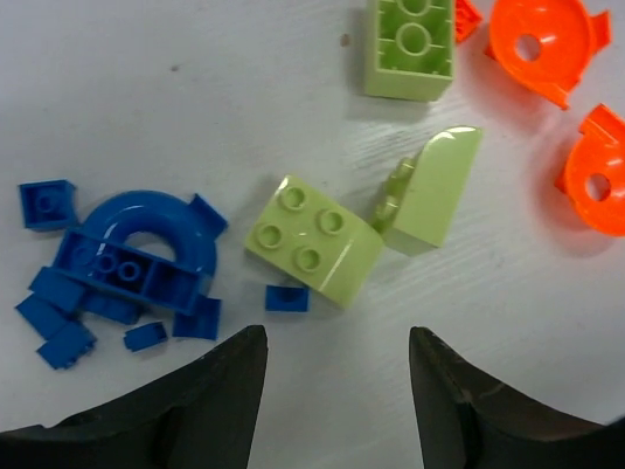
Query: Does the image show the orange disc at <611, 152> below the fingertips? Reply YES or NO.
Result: NO
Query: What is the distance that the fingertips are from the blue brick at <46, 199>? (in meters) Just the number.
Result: 0.117
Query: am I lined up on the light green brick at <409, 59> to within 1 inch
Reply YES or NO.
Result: NO
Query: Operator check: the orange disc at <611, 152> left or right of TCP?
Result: right
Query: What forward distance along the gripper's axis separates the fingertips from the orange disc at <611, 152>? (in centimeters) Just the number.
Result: 8.7
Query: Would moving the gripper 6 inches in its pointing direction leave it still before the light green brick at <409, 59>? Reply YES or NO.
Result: NO
